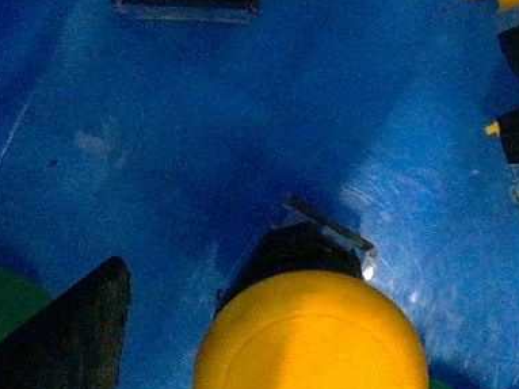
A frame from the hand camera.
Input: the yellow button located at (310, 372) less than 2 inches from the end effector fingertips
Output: Yes.
